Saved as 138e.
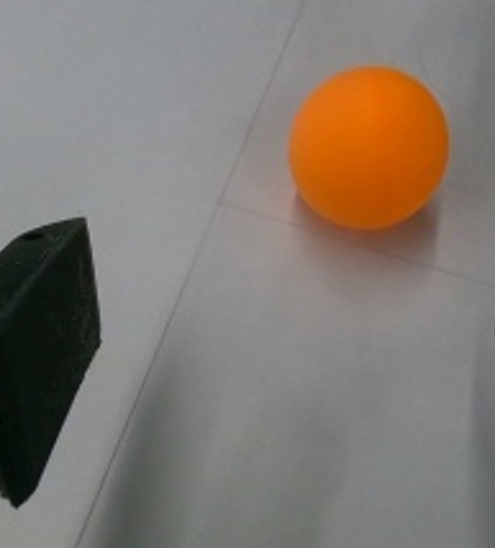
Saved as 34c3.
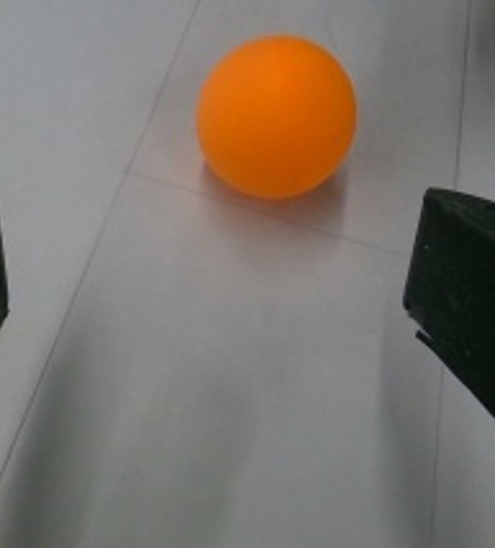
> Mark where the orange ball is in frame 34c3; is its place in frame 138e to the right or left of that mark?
Right
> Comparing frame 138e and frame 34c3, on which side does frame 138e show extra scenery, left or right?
Left
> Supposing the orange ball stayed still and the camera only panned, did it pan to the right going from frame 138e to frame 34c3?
Yes
